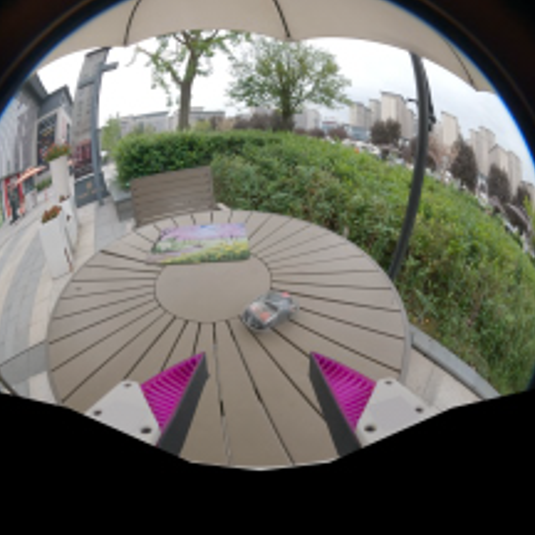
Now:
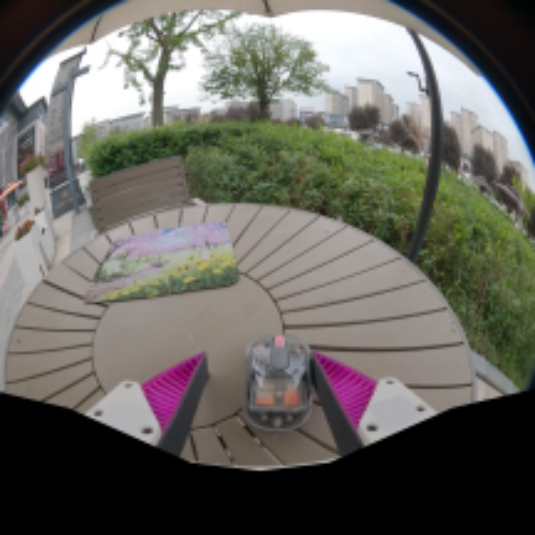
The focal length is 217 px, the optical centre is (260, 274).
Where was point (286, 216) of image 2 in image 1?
[288, 223]
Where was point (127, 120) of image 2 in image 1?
[151, 117]
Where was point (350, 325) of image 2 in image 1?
[312, 286]
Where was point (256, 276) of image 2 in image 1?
[260, 256]
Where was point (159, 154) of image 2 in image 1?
[186, 157]
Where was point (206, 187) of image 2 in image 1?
[228, 192]
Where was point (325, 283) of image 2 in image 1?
[302, 264]
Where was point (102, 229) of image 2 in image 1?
[140, 220]
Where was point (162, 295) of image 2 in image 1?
[202, 262]
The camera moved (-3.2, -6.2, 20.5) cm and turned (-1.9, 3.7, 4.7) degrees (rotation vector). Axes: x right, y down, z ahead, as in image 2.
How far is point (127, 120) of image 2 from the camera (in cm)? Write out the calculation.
Same point in image 1: (151, 117)
Lens distortion: too large to triangulate
Estimated depth ~ 321.4 cm
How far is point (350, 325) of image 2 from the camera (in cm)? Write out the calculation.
Same point in image 1: (312, 286)
Lens distortion: too large to triangulate
Estimated depth ~ 25.0 cm
